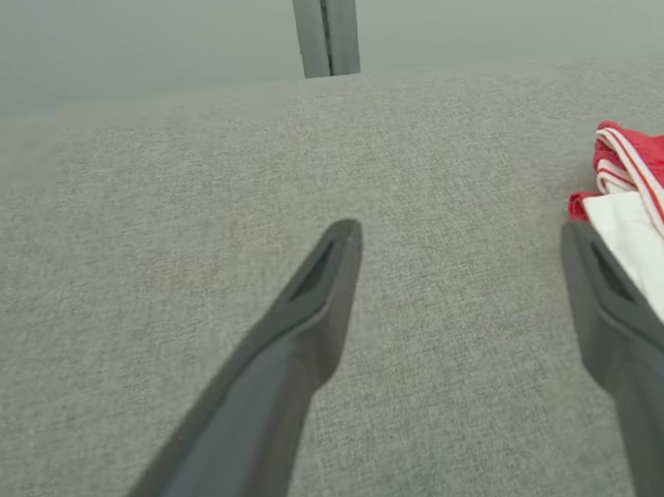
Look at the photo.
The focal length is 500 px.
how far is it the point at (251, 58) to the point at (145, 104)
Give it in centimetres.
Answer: Around 31 centimetres.
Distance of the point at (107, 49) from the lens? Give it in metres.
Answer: Around 0.62 metres.
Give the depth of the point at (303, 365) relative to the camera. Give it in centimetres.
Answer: Around 8 centimetres.
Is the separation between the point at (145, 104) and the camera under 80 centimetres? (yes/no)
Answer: Yes.
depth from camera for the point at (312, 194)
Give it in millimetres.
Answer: Around 258 millimetres.
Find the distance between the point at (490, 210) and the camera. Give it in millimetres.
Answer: Around 231 millimetres.
